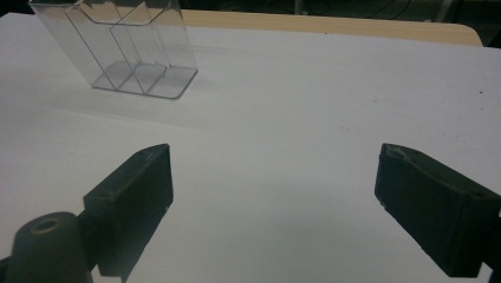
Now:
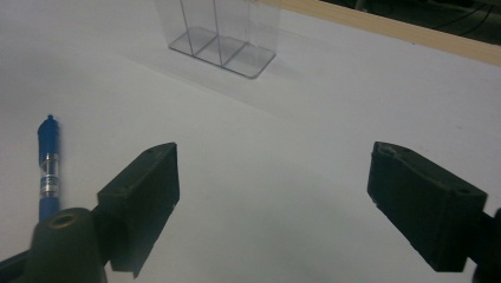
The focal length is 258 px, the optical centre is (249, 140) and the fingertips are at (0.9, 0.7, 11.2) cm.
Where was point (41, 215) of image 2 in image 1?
out of view
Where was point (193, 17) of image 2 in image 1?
[103, 53]
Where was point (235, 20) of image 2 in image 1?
[147, 47]
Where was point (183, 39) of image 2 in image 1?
[104, 76]
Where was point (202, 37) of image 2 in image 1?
[125, 70]
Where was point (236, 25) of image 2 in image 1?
[150, 51]
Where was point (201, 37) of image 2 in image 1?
[124, 70]
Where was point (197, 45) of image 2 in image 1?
[120, 79]
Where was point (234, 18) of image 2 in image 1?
[144, 45]
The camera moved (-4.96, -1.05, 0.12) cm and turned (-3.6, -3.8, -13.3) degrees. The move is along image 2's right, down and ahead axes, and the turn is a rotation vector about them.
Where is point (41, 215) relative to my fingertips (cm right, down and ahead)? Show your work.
Match in image 1: out of view, so can't triangulate
Estimated depth ~ 18.4 cm
Right of the camera ~ -15.0 cm
Down from the camera ~ 5.4 cm
Offset = (right, down, depth) - fingertips = (-15.0, 5.4, 18.4) - (0.9, 0.7, 11.2) = (-15.9, 4.7, 7.2) cm
If I closed now, would that point be between the fingertips? no
